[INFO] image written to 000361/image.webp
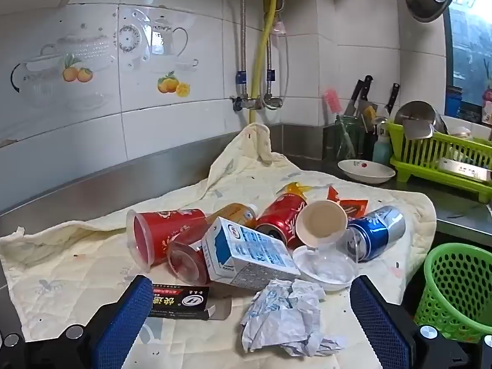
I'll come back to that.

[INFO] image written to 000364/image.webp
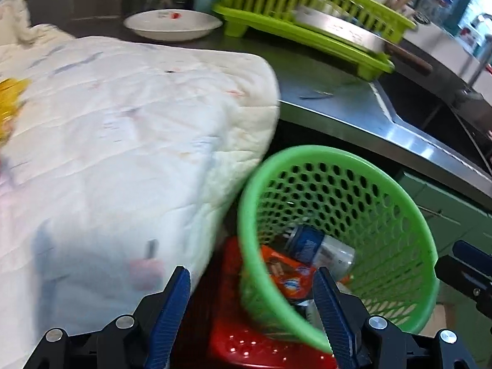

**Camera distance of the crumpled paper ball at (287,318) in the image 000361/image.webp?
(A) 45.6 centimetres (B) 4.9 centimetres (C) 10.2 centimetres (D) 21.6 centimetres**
(D) 21.6 centimetres

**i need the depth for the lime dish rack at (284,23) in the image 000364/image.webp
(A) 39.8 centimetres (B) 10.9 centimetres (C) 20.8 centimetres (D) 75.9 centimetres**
(A) 39.8 centimetres

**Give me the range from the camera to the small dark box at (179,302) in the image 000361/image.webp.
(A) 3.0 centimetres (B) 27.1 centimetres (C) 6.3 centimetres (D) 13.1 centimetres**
(B) 27.1 centimetres

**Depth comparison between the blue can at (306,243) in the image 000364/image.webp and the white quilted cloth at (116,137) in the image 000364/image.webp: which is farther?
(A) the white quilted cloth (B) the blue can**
(B) the blue can

